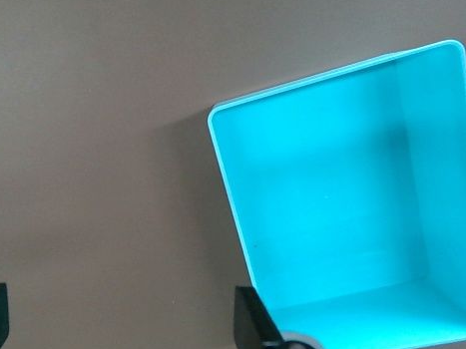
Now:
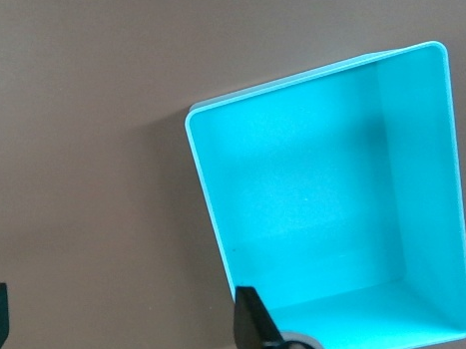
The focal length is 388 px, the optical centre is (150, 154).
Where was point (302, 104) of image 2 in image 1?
[323, 103]
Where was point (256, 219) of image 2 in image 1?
[278, 216]
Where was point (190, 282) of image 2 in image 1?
[212, 277]
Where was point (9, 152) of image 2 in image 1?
[41, 149]
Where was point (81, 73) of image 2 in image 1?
[109, 75]
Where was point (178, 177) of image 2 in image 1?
[201, 175]
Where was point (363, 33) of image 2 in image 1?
[383, 34]
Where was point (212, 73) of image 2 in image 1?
[234, 74]
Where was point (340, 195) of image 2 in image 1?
[362, 193]
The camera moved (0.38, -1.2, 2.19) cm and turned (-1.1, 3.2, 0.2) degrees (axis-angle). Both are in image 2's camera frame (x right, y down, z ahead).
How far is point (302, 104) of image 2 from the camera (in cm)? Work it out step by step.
Same point in image 1: (323, 103)
Lens distortion: small
With the camera's turn undone = (323, 103) rotated by (1.1, -3.2, -0.2) degrees = (298, 96)
Parallax in y = 96 - 104 = -8 px, too small to triangulate
Depth by eye ≈ 45.2 cm
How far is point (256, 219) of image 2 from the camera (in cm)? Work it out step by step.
Same point in image 1: (278, 216)
Lens distortion: small
With the camera's turn undone = (278, 216) rotated by (1.1, -3.2, -0.2) degrees = (254, 207)
Parallax in y = 207 - 219 = -12 px
Pixels from centre = 207 - 154 = 53 px
Depth = (focal length * move down - pixels from centre * move ahead) / parallax = (388 * (-1.2) - 53 * 2.19) / (-12) = (-465.6 - 116.07) / (-12) = -581.67 / (-12) = 48.5 cm
